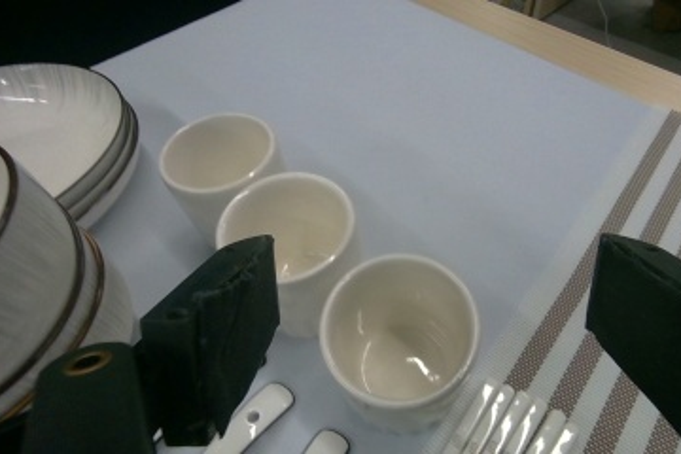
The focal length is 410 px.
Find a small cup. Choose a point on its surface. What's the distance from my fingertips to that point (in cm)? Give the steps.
Where the fingertips would meet: pixel (427, 251), depth ≈ 11.2 cm
Small cup: pixel (400, 322), depth ≈ 21.4 cm
Forward = object depth - fingertip depth = 21.4 - 11.2 = 10.2 cm
Right of the fingertips ≈ -0.6 cm
Down from the fingertips ≈ 4.3 cm
Total distance = √(forward² + right² + down²) = √(10.2² + (-0.6)² + 4.3²) = 11.1 cm
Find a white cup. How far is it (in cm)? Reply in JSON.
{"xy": [294, 207], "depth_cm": 21.5}
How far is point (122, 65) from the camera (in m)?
0.390
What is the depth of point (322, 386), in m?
0.212
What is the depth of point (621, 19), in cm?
161.3
